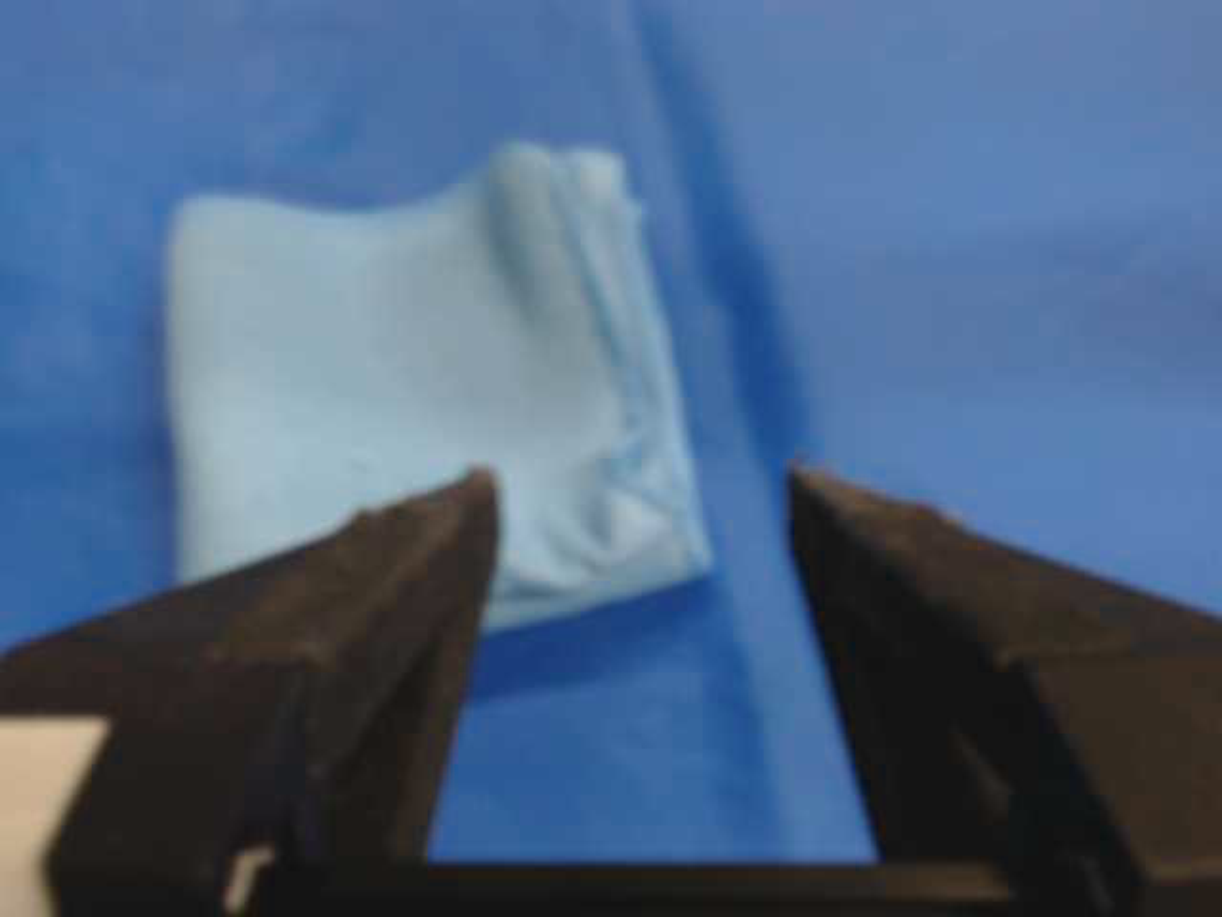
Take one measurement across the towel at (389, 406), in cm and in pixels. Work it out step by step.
Physical span ≈ 14.0 cm
Opposite edges: (174, 442), (672, 360)
Span in pixels = √((672 − 174)² + (442 − 360)²) = 505 px
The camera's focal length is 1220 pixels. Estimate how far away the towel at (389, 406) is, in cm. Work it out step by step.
Depth = focal length × physical span ÷ span in pixels = 1220 × 14.0 ÷ 505 = 33.8 cm
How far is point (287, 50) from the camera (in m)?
0.436
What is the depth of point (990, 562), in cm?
10.7
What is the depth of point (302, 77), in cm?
43.0
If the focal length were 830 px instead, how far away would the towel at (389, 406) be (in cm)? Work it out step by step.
Depth = focal length × physical span ÷ span in pixels = 830 × 14.0 ÷ 505 = 23.0 cm
